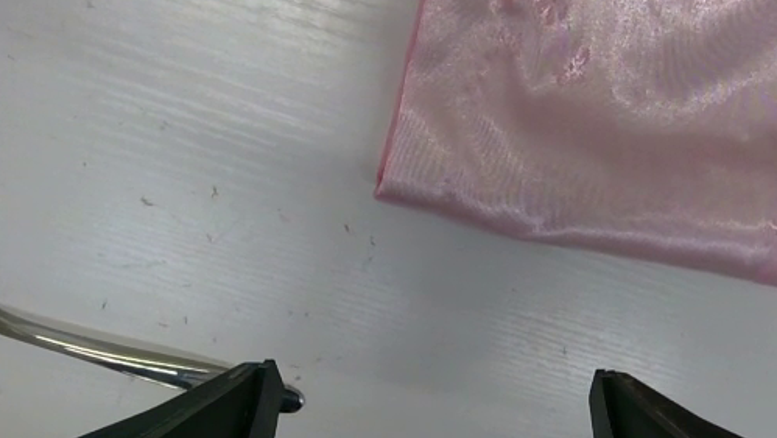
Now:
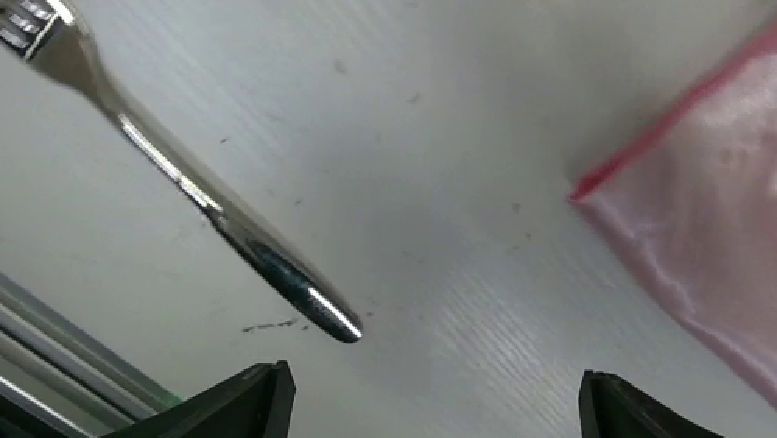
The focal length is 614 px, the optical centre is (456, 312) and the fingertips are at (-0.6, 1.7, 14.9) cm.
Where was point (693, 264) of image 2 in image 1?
[509, 185]
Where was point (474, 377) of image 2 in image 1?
[422, 387]
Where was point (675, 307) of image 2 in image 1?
[520, 230]
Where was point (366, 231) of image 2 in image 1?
[249, 313]
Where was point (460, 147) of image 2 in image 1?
[272, 206]
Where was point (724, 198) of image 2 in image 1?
[493, 121]
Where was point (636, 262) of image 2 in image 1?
[460, 212]
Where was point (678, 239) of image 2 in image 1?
[481, 173]
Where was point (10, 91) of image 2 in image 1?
out of view
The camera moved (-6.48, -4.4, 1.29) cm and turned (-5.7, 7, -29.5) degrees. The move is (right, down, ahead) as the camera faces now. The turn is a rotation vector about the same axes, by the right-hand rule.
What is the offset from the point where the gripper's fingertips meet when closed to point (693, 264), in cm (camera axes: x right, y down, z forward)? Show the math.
Match in image 1: (509, 185)
Lens distortion: small
Without the rotation = (509, 185) rotated by (5.7, -7, 29.5) degrees = (509, 149)
Disparity in x = 509 − 693 = -184 px
Pixels from centre = 509 − 456 = 53 px
Depth = (focal length × move right − pixels from centre × move ahead) / disparity = (614 × (-6.48) − 53 × 1.29) / (-184) = (-3978.72 − 68.37) / (-184) = -4047.09 / (-184) = 22.0 cm
Right of the camera = (x − centre x) × depth / focal length = (693 − 456) × 22.0 / 614 = 8.5 cm
Down from the camera = (y − centre y) × depth / focal length = (264 − 312) × 22.0 / 614 = -1.7 cm
From the fingertips = (right, down, depth) − fingertips = (8.5, -1.7, 22.0) − (-0.6, 1.7, 14.9) = (9.1, -3.4, 7.1) cm
Between the fingers? no
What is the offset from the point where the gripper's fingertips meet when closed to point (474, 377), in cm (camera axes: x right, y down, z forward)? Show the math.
Match in image 1: (422, 387)
Lens distortion: small
Without the rotation = (422, 387) rotated by (5.7, -7, 29.5) degrees = (332, 283)
Disparity in x = 332 − 474 = -142 px
Pixels from centre = 332 − 456 = -124 px
Depth = (focal length × move right − pixels from centre × move ahead) / disparity = (614 × (-6.48) − (-124) × 1.29) / (-142) = (-3978.72 − (-159.96)) / (-142) = -3818.76 / (-142) = 26.9 cm
Right of the camera = (x − centre x) × depth / focal length = (474 − 456) × 26.9 / 614 = 0.8 cm
Down from the camera = (y − centre y) × depth / focal length = (377 − 312) × 26.9 / 614 = 2.8 cm
From the fingertips = (right, down, depth) − fingertips = (0.8, 2.8, 26.9) − (-0.6, 1.7, 14.9) = (1.4, 1.1, 12.0) cm
Between the fingers? no
